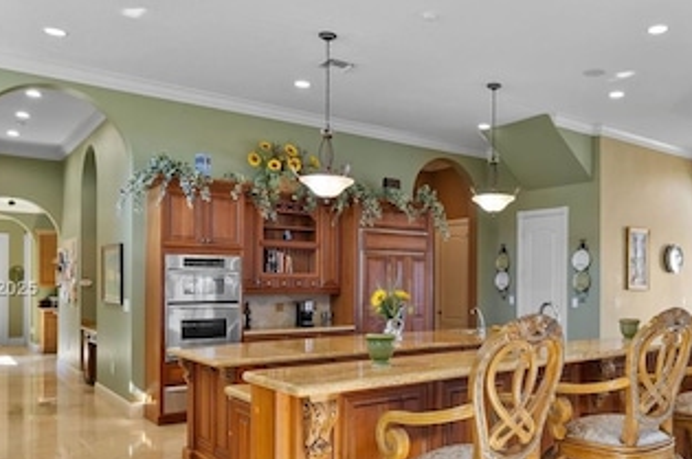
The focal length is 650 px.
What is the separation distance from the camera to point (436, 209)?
7740 mm

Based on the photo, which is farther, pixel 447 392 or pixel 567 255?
pixel 567 255

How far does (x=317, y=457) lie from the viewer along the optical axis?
7.47ft

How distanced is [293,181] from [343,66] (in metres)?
1.61

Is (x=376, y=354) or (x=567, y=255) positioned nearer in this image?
(x=376, y=354)

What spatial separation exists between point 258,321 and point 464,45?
3657mm

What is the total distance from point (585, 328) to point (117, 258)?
528cm

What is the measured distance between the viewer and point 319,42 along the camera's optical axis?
5.26 m

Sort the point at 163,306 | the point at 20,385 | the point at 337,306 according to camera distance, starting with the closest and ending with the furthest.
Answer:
the point at 163,306
the point at 337,306
the point at 20,385

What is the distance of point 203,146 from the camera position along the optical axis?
22.5 feet

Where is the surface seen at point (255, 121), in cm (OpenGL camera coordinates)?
(-87, 109, -713)

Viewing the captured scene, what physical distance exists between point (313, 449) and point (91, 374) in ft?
22.8

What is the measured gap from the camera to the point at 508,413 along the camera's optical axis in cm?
202

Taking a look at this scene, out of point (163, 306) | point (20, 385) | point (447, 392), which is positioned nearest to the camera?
point (447, 392)

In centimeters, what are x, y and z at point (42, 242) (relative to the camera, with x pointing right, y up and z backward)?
(-563, -33, -1361)

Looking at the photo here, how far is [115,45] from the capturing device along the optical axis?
5.59 m

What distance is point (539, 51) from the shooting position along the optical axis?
5.10 metres

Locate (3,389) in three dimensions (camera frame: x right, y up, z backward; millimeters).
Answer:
(-4055, -1986, -8545)

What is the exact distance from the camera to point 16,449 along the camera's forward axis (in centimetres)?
543

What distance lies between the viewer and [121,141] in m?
6.88

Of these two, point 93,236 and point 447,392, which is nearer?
point 447,392

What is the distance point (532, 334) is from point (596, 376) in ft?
5.02

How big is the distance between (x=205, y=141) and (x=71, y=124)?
2.90 meters
